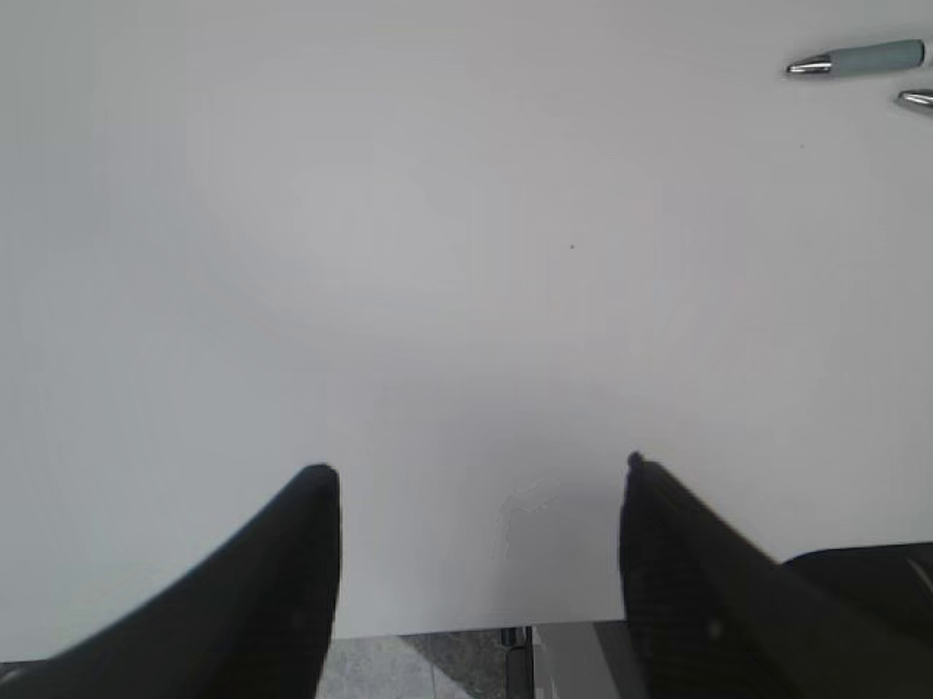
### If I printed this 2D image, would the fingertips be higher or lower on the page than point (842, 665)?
Higher.

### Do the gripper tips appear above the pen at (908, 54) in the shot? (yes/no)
No.

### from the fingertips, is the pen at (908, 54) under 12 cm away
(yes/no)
No.

